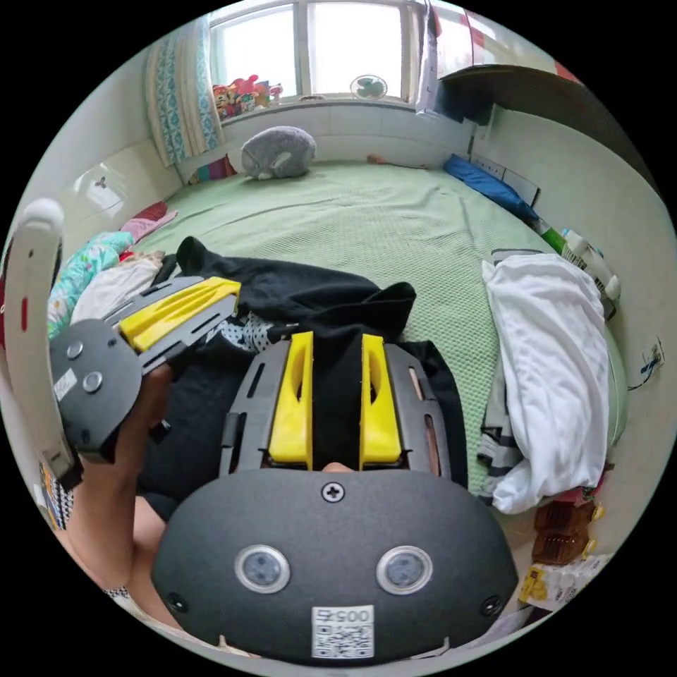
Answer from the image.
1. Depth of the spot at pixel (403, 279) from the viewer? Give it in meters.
It's about 0.283 m away.
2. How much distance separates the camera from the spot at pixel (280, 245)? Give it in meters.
Somewhere near 0.352 m.
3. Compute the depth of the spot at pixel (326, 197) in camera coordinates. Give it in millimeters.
Close to 514 mm.
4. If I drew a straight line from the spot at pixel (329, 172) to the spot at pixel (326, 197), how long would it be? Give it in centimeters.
About 41.5 cm apart.
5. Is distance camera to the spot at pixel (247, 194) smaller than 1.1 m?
Yep.
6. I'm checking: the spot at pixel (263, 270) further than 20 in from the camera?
Nope.
